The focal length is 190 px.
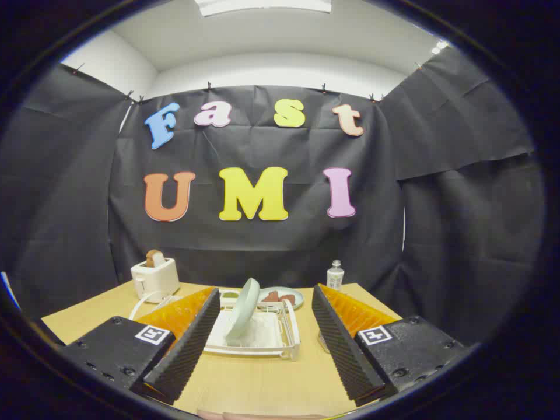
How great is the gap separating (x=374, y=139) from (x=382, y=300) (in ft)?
3.709

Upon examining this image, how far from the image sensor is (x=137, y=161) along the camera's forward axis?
2.637ft

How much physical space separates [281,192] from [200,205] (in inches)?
16.44

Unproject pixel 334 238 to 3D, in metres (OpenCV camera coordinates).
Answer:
(0.286, 0.167, 0.944)

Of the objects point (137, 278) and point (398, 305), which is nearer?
point (137, 278)

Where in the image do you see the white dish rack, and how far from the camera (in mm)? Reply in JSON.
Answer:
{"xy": [280, 349], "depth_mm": 277}

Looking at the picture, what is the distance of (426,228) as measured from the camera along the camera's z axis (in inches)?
29.62

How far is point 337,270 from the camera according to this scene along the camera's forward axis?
58.1 cm

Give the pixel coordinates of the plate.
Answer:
(242, 315)

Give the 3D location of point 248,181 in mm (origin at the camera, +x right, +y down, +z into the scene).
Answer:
(-157, -168, 936)

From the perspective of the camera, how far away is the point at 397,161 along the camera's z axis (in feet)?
3.133

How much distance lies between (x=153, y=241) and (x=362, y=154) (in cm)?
128.0

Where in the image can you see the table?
[263, 385]

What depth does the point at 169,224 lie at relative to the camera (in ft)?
2.776

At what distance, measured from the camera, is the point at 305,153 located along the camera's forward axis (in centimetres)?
98.6

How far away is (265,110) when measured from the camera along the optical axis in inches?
38.58

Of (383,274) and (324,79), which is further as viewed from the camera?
(324,79)

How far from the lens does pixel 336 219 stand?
95.1 centimetres

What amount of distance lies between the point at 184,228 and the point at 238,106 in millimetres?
869

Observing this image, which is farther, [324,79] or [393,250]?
[324,79]
